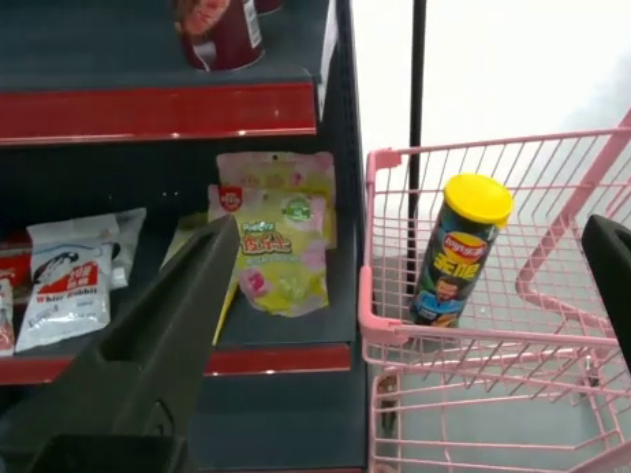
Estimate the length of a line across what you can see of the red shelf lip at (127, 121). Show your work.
Real size ≈ 4.0 cm
Opposite edges: (126, 89), (128, 140)
Apparent size = √((128 − 126)² + (140 − 89)²) = 51 px
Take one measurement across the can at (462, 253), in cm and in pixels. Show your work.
Real size ≈ 6.2 cm
Opposite edges: (429, 243), (485, 260)
Apparent size = √((485 − 429)² + (260 − 243)²) = 59 px
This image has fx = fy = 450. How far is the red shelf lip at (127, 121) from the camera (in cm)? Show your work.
Distance from the camera = focal length × real size / apparent size = 450 × 4.0 / 51 = 35.3 cm
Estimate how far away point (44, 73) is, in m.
0.385
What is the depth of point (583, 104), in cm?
210.1
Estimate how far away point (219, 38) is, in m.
0.351
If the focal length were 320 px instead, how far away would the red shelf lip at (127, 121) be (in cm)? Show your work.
Distance from the camera = focal length × real size / apparent size = 320 × 4.0 / 51 = 25.1 cm
